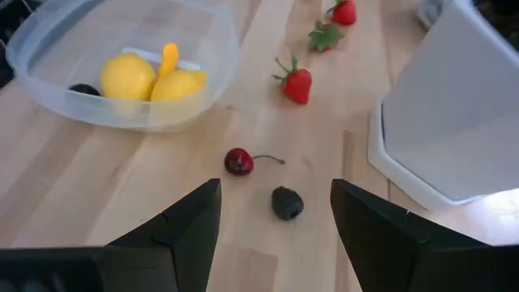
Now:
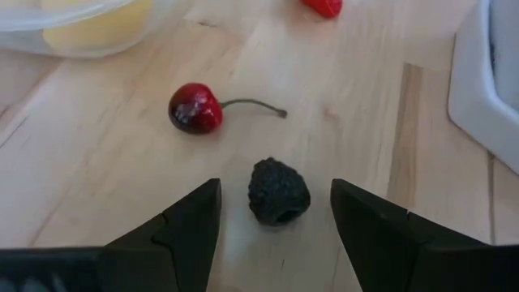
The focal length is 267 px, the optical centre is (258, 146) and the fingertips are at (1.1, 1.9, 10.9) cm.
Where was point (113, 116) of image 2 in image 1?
[187, 167]
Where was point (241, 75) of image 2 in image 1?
[257, 141]
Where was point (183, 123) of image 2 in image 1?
[233, 170]
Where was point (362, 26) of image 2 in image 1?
[320, 108]
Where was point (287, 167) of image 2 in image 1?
[291, 190]
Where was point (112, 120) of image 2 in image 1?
[186, 170]
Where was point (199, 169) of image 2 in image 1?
[241, 195]
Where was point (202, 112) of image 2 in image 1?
[243, 163]
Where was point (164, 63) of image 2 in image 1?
[210, 134]
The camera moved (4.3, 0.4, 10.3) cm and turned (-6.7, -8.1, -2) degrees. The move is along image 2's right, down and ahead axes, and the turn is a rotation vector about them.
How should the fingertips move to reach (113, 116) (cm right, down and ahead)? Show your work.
Match in image 1: (187, 167)
Lens distortion: small
With the camera's turn undone = (187, 167) rotated by (6.7, 8.1, 2) degrees = (226, 134)
Disparity in x = 226 - 113 = 113 px
Pixels from centre = 226 - 258 = -32 px
Depth = (focal length * move right - pixels from centre * move ahead) / disparity = (267 * 4.3 - (-32) * 10.3) / 113 = (1148.1 - (-329.6)) / 113 = 1477.7 / 113 = 13.1 cm
Right of the camera = (x - centre x) * depth / focal length = (113 - 258) * 13.1 / 267 = -7.1 cm
Down from the camera = (y - centre y) * depth / focal length = (116 - 146) * 13.1 / 267 = -1.5 cm
Offset = (right, down, depth) - fingertips = (-7.1, -1.5, 13.1) - (1.1, 1.9, 10.9) = (-8.2, -3.4, 2.2) cm
Would closing now pinch that exact spot? no
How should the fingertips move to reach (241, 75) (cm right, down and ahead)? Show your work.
Match in image 1: (257, 141)
Lens distortion: small
With the camera's turn undone = (257, 141) rotated by (6.7, 8.1, 2) degrees = (296, 110)
Disparity in x = 296 - 241 = 55 px
Pixels from centre = 296 - 258 = 38 px
Depth = (focal length * move right - pixels from centre * move ahead) / disparity = (267 * 4.3 - 38 * 10.3) / 55 = (1148.1 - 391.4) / 55 = 756.7 / 55 = 13.8 cm
Right of the camera = (x - centre x) * depth / focal length = (241 - 258) * 13.8 / 267 = -0.9 cm
Down from the camera = (y - centre y) * depth / focal length = (75 - 146) * 13.8 / 267 = -3.7 cm
Offset = (right, down, depth) - fingertips = (-0.9, -3.7, 13.8) - (1.1, 1.9, 10.9) = (-2.0, -5.6, 2.9) cm
Would closing now pinch that exact spot? no
